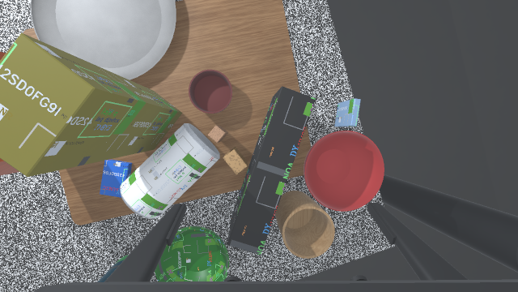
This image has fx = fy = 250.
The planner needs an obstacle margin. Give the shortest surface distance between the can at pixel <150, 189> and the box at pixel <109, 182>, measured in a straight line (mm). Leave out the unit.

11

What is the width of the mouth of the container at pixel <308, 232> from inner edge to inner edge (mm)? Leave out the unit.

59

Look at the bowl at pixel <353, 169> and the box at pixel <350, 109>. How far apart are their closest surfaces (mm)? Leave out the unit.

6

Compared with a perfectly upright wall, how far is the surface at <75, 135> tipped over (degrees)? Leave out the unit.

0

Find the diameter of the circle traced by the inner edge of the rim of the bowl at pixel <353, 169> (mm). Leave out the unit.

108

